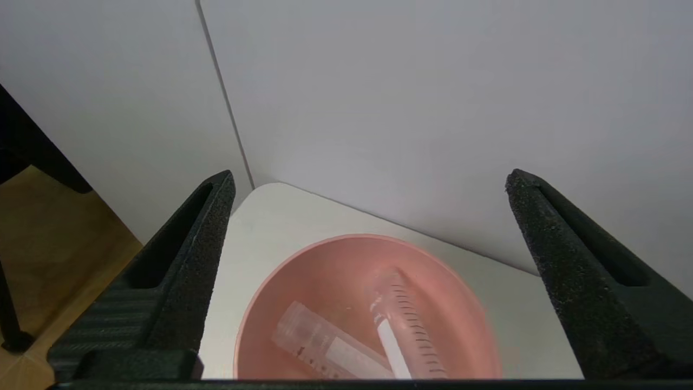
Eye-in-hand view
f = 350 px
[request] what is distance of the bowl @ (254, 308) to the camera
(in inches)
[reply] The distance between the lens and the bowl @ (254, 308) is 8.5 inches.
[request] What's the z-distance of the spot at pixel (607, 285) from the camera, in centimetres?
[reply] In this image, the depth of the spot at pixel (607, 285) is roughly 7.4 centimetres.
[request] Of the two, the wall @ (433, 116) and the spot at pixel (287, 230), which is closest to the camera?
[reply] Depth-wise, of the wall @ (433, 116) and the spot at pixel (287, 230), the nearer is the wall @ (433, 116).
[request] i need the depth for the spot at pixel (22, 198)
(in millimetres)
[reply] The depth of the spot at pixel (22, 198) is 1477 millimetres.
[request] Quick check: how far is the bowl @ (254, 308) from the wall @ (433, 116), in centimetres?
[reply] Between the bowl @ (254, 308) and the wall @ (433, 116), the distance is 17.2 centimetres.
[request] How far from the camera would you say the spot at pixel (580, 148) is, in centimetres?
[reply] The spot at pixel (580, 148) appears at a camera distance of 21.2 centimetres.
